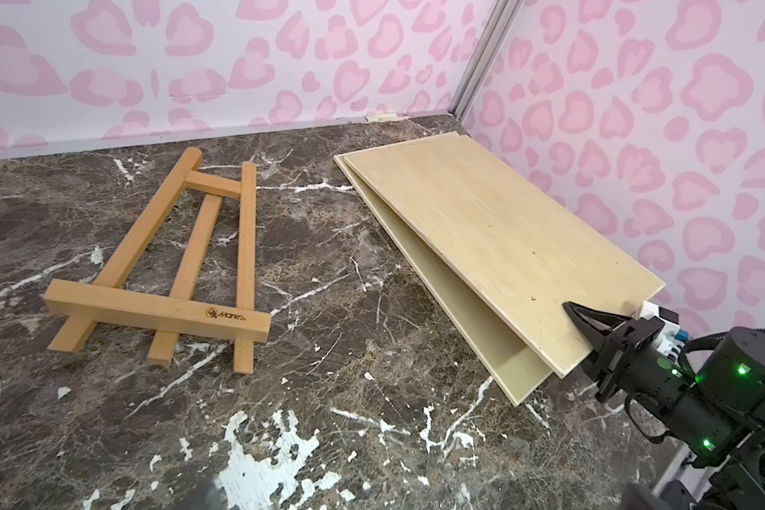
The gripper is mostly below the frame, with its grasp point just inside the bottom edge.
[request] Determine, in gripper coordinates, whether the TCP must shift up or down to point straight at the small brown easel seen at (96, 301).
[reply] down
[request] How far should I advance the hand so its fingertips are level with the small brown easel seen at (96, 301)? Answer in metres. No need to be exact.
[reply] 0.26
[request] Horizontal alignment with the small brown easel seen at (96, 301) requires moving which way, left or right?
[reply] left
